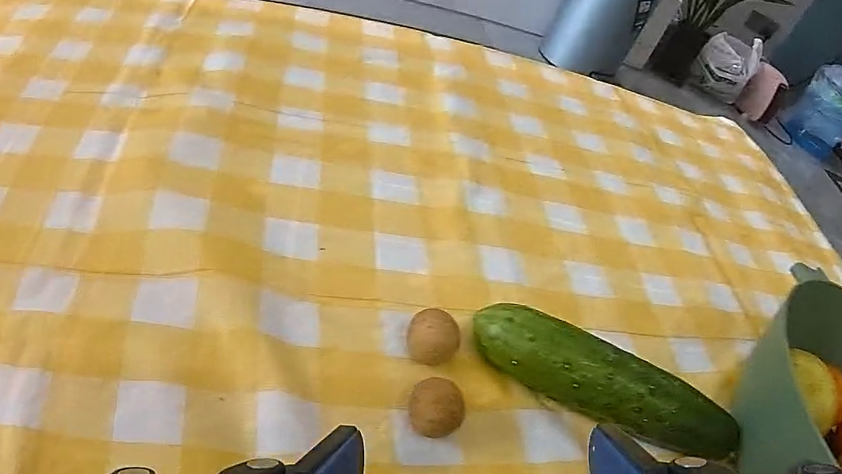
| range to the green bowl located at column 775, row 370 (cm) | 27.7 |
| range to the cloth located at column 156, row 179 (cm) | 28.5 |
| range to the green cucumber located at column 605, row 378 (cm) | 27.9 |
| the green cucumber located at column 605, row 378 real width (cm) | 3.8 |
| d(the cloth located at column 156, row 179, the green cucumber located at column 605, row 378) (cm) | 25.7 |
